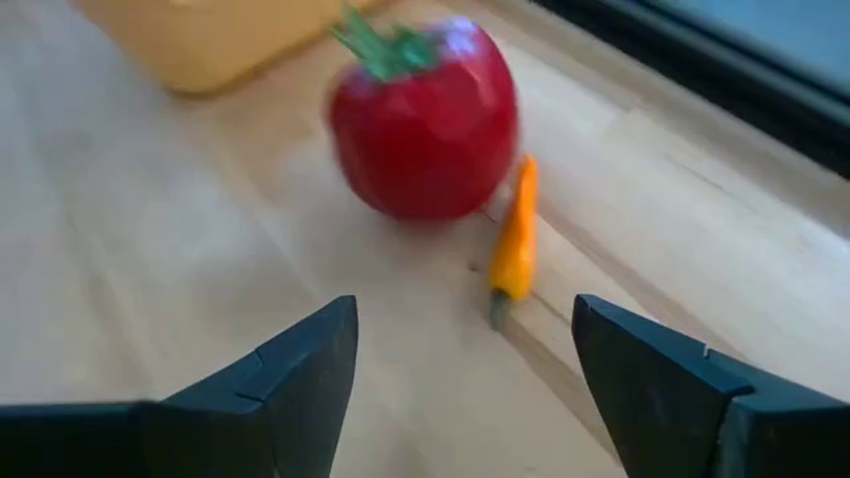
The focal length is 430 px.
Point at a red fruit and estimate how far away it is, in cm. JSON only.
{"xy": [423, 112], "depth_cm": 12.2}
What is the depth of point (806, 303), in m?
0.141
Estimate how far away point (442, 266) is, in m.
0.162
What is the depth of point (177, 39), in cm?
18.8
